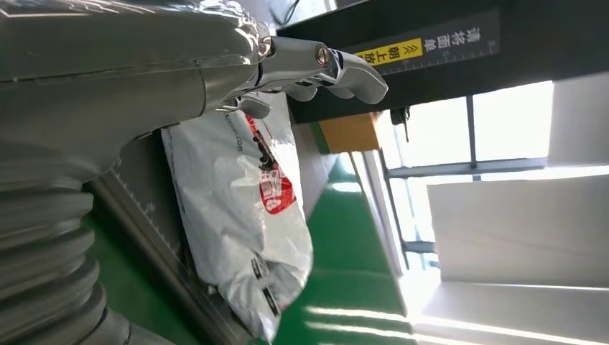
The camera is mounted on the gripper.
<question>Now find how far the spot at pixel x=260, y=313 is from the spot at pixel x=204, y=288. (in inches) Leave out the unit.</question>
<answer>2.5</answer>
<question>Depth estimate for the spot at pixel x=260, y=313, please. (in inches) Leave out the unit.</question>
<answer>11.0</answer>
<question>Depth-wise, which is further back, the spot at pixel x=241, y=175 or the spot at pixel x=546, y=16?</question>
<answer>spot at pixel x=546, y=16</answer>
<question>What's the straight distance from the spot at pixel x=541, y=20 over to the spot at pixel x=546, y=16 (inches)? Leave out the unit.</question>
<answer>0.2</answer>
